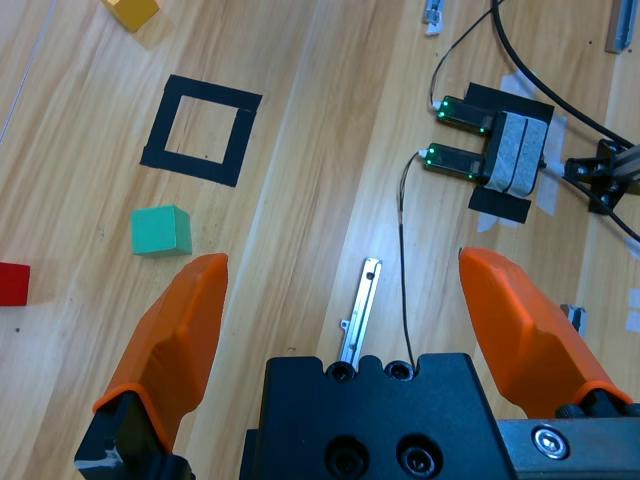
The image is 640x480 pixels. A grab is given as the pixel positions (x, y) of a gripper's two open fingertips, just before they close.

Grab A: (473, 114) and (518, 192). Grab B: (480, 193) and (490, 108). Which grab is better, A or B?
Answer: B

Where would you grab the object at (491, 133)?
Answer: [[467, 188], [493, 106]]

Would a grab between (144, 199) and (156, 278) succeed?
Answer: Yes

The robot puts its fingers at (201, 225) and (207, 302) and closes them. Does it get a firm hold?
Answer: No

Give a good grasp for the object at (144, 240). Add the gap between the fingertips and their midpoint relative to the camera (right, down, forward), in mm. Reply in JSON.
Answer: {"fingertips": [[157, 269], [175, 201]], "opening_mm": 68, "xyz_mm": [-146, -8, 376]}

